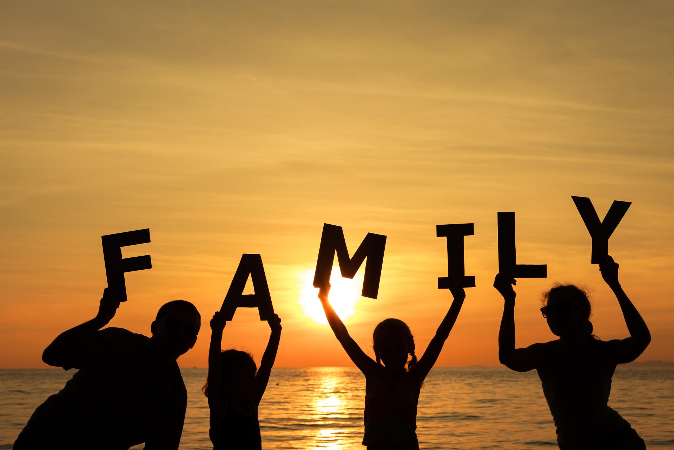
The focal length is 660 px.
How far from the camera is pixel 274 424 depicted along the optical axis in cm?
3406

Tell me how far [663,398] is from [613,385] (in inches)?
1137

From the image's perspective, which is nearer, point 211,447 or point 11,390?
point 211,447

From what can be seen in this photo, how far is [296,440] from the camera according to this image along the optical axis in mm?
27438

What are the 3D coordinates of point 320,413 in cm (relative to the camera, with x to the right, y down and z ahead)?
(-104, 1168, 4103)

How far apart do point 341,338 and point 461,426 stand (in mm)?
28165

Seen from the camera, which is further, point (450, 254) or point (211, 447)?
point (211, 447)

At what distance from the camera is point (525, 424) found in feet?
99.1

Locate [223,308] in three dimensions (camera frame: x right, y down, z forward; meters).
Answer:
(-0.93, 0.69, 5.43)

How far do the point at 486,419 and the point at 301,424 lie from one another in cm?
958

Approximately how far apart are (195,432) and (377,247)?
23.8 meters

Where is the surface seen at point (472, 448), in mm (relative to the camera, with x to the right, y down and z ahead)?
(4882, 8047, 23812)

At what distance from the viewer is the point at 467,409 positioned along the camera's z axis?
137 feet

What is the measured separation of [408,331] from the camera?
4.84m

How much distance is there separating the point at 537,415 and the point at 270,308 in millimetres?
32797

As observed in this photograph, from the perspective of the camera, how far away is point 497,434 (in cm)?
2727

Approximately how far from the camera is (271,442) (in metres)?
27.1

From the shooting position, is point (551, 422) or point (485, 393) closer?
point (551, 422)

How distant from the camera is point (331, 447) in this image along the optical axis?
25078 mm

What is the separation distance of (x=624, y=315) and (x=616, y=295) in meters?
0.15

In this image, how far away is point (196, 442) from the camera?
24031 mm

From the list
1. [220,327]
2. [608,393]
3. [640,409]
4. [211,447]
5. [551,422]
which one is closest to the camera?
[608,393]

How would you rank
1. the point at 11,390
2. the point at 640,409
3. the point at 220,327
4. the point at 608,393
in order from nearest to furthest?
the point at 608,393 → the point at 220,327 → the point at 640,409 → the point at 11,390
